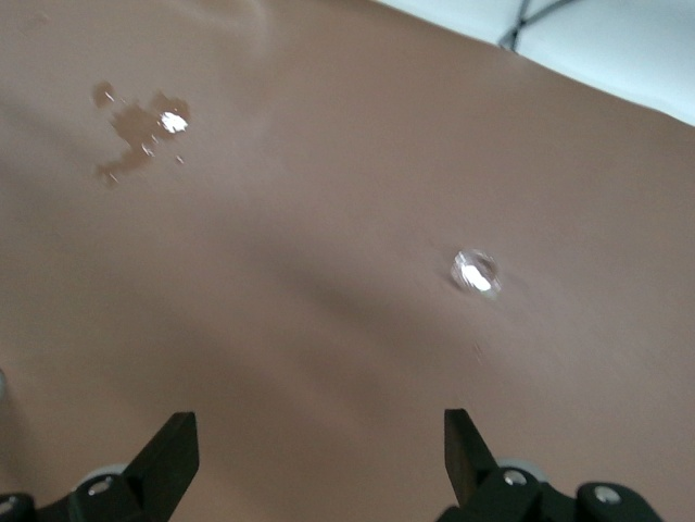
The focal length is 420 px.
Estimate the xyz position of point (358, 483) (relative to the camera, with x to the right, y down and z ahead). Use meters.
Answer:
(0.011, 0.273, 0.517)

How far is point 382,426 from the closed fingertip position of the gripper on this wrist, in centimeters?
38.4

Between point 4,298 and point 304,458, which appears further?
point 4,298

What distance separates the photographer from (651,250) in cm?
45.9

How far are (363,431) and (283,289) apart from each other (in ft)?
0.68

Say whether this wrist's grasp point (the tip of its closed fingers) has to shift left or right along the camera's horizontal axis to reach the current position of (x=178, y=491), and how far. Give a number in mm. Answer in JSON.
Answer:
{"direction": "left", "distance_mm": 43}

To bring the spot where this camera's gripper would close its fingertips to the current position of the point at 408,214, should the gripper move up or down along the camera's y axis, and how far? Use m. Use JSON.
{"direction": "up", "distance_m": 0.120}

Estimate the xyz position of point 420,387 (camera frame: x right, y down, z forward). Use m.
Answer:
(0.086, 0.152, 0.510)

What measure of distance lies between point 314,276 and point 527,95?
0.35 metres

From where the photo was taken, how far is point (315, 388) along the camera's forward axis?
54.3cm

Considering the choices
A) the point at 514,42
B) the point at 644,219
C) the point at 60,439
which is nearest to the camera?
the point at 644,219

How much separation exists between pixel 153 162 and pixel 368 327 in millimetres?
415

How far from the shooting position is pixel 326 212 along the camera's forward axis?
56.2 centimetres

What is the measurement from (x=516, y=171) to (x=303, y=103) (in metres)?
0.30

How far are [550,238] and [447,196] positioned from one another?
0.423 feet

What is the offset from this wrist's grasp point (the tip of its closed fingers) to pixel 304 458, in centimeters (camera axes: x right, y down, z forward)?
(-4.8, 19.2, 37.4)

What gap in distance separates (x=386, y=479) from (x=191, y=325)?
33.3cm

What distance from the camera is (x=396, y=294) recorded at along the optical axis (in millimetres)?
528

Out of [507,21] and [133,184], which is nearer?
[507,21]

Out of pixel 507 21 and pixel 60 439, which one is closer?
pixel 507 21

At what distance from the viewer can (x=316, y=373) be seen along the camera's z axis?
54.5 cm

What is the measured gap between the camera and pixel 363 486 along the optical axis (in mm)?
516

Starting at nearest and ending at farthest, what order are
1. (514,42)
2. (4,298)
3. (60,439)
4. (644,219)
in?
(644,219)
(514,42)
(60,439)
(4,298)

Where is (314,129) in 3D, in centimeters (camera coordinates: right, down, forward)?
(-4.9, -18.3, 57.8)

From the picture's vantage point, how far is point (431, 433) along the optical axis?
1.644 ft

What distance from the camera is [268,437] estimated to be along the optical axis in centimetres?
55.3

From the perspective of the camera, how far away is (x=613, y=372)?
1.502 ft
